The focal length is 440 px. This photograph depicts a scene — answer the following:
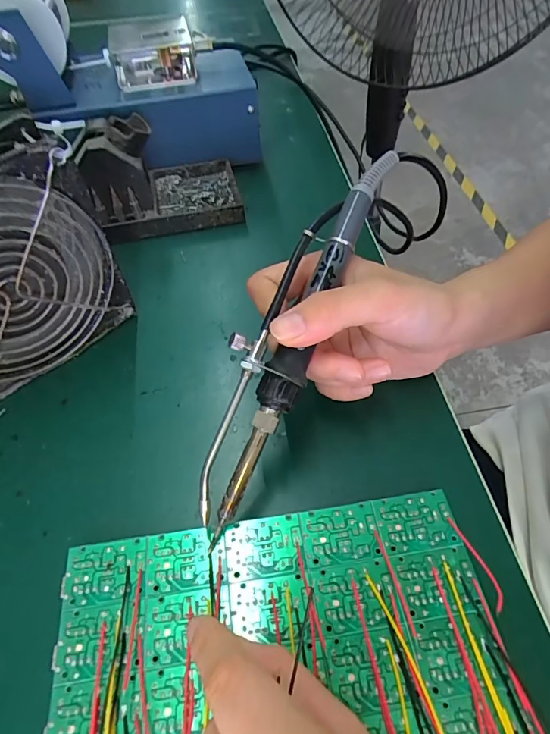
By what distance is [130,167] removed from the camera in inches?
12.51

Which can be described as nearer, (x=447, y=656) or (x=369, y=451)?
(x=447, y=656)

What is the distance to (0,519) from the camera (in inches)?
8.68

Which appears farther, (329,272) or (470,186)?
(470,186)

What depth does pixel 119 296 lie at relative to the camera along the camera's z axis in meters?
0.286

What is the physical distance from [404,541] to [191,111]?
355 millimetres

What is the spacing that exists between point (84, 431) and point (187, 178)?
251 millimetres

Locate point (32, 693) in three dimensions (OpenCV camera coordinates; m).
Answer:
(-0.099, 0.133, 0.179)

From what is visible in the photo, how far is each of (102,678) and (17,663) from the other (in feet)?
0.153

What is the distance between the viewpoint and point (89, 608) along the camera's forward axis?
7.19 inches

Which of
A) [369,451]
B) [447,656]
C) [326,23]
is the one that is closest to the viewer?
[447,656]

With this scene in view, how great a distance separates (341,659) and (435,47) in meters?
0.621

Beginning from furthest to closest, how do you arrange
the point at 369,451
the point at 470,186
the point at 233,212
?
the point at 470,186 > the point at 233,212 > the point at 369,451

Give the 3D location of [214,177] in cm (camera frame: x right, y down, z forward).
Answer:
(-5.5, -17.0, 39.2)

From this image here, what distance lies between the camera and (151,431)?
0.247 metres

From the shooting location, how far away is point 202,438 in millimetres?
244

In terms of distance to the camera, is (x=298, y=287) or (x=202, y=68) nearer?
(x=298, y=287)

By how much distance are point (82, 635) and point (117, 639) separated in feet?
0.046

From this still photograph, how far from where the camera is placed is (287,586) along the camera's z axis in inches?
7.36

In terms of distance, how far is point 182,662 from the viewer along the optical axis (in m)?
0.171

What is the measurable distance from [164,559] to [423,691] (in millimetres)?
115

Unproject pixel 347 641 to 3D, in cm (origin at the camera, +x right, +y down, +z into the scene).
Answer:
(2.9, 10.9, 17.4)

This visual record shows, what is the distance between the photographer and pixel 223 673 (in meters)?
0.131
